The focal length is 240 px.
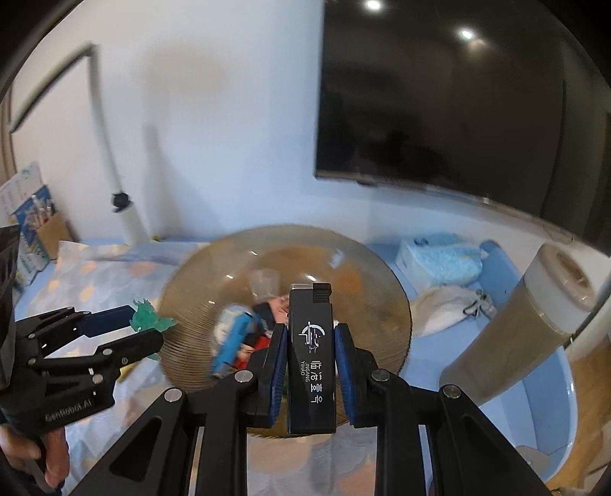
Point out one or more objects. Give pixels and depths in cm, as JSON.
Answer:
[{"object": "black lighter", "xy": [311, 351], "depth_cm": 10.7}]

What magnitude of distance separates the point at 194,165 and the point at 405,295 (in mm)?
371

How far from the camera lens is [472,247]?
314mm

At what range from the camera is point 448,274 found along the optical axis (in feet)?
1.025

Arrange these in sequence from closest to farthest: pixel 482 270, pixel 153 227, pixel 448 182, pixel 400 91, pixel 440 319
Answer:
pixel 400 91
pixel 448 182
pixel 440 319
pixel 482 270
pixel 153 227

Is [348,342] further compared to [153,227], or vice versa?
[153,227]

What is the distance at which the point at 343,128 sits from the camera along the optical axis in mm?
212

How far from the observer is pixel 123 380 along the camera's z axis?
205 millimetres

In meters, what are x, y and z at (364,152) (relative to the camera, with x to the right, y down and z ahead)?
(0.061, -0.125, 0.227)

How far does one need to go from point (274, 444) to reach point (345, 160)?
300 mm

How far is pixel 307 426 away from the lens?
8.6 centimetres

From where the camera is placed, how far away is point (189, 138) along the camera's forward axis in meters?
0.305

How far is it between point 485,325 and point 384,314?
0.618 ft

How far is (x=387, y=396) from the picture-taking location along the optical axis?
0.064 meters

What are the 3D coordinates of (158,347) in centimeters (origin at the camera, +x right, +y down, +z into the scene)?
(-10.9, 5.7, 14.0)

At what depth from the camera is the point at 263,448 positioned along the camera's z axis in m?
0.175

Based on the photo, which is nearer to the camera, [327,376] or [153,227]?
[327,376]

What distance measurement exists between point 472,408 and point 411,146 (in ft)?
0.818
